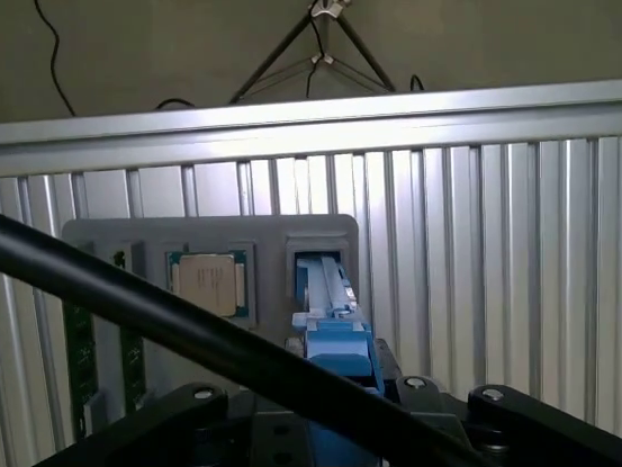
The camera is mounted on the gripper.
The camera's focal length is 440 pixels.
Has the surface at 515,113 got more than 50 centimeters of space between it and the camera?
nope

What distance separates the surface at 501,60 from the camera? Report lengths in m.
1.11 meters

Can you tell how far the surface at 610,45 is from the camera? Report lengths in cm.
111 centimeters

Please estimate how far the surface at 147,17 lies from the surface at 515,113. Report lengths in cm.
106 centimeters

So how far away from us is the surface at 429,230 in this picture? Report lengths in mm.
311 millimeters

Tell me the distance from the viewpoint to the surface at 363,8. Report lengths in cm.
110 centimeters

